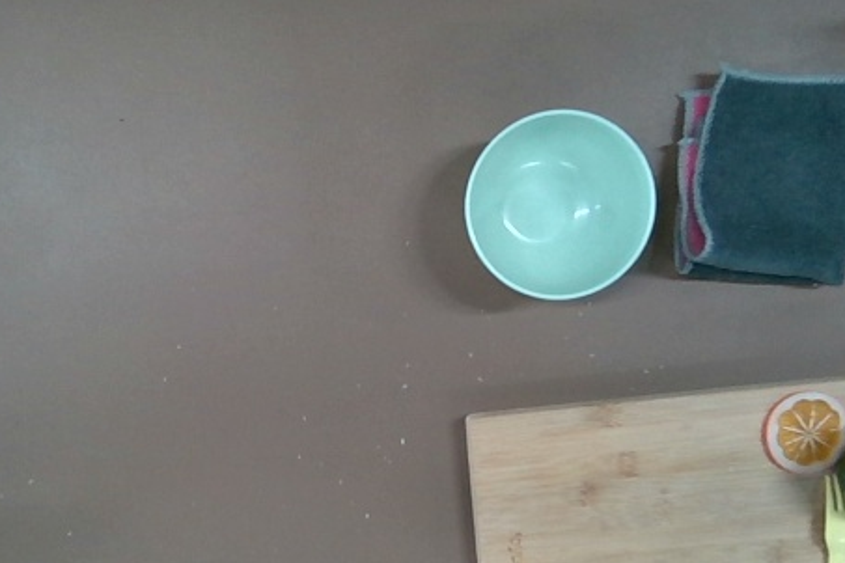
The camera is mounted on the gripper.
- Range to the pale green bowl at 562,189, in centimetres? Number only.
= 49.5
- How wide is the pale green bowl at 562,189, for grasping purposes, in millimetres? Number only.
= 119
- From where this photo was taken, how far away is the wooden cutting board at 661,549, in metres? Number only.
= 0.517
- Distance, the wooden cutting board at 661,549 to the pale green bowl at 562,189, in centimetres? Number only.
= 26.8
